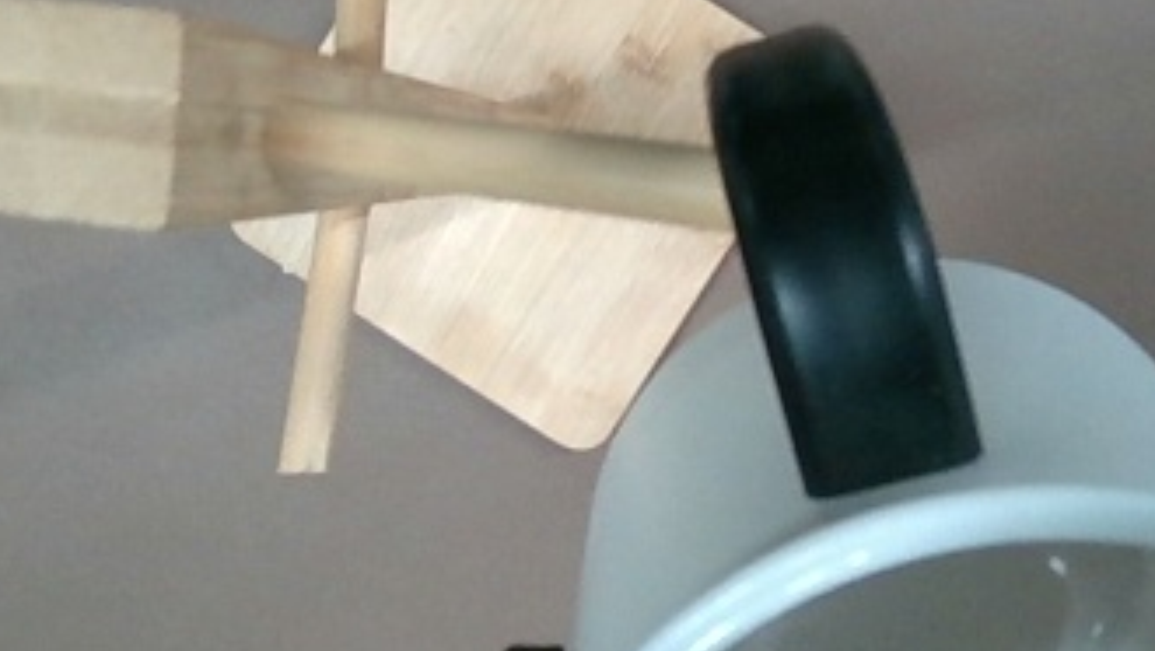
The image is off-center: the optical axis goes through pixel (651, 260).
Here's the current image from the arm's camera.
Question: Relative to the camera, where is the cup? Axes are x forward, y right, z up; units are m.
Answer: (0.111, 0.014, -0.024)

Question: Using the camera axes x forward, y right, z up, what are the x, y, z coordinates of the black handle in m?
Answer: (0.116, 0.015, 0.003)

